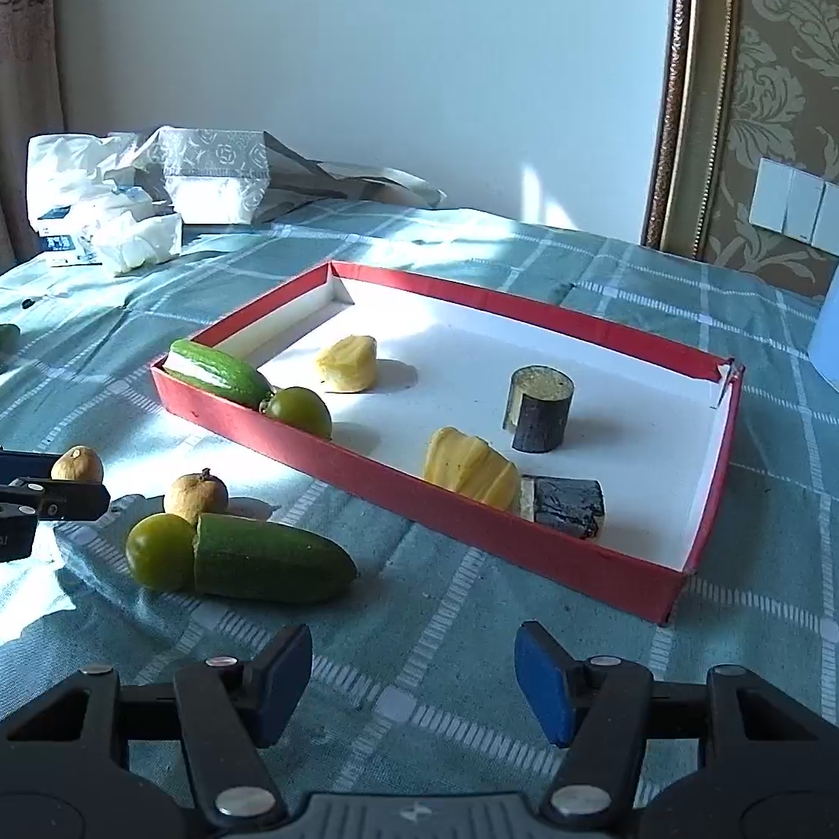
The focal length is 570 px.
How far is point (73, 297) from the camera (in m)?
0.493
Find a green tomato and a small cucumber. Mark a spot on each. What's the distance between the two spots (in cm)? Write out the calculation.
Green tomato: at (158, 541), depth ≈ 22.1 cm
Small cucumber: at (243, 559), depth ≈ 22.0 cm
Difference across the image ≈ 3.9 cm
Depth difference = 22.1 − 22.0 = 0.1 cm
Distance = √(difference across the image² + depth difference²) = √(3.9² + 0.1²) = 3.9 cm
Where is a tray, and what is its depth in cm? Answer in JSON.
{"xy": [654, 403], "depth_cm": 33.6}
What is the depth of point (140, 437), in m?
0.321
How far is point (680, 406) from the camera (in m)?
0.333
